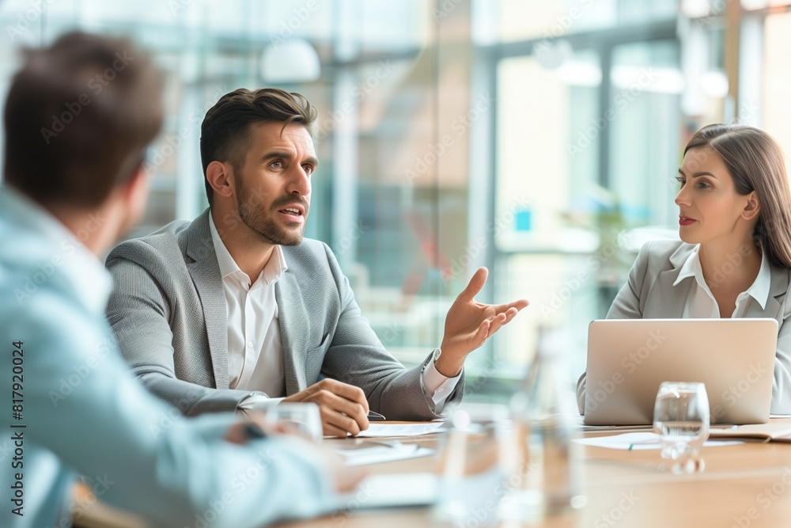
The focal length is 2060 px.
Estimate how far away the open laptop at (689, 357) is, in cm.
274.6
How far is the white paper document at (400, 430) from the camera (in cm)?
273.2
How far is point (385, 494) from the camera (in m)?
2.241
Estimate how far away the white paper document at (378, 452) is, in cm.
256.6
